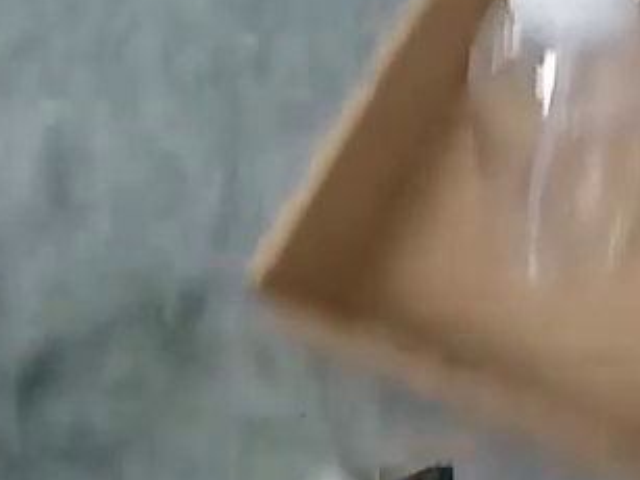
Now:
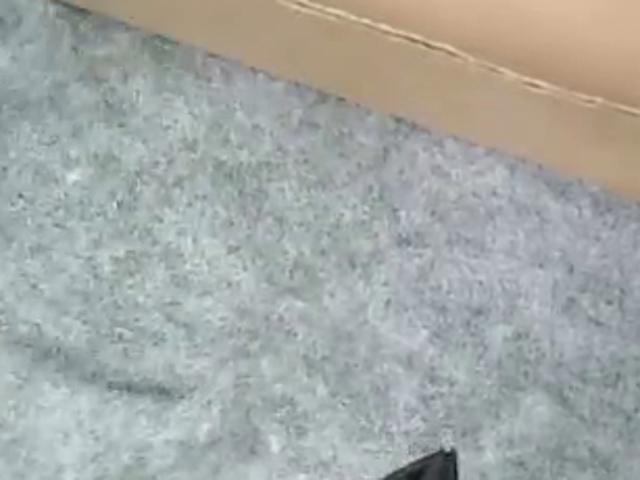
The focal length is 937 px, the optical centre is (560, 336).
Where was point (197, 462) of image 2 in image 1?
out of view
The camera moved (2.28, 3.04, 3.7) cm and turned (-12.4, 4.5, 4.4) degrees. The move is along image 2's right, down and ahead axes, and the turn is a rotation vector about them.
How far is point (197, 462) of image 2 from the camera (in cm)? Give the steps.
Match in image 1: out of view, so can't triangulate
Depth ≈ 20.7 cm
